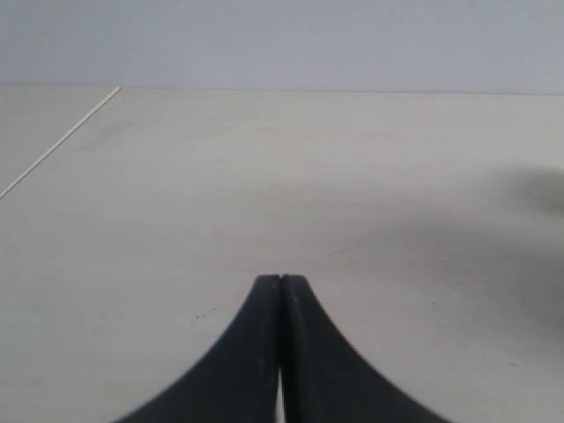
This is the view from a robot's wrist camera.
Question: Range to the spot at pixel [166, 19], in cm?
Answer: Approximately 61 cm.

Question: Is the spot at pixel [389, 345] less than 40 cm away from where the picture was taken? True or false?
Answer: true

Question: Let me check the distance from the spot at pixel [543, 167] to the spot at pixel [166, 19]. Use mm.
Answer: About 512 mm, straight-line.

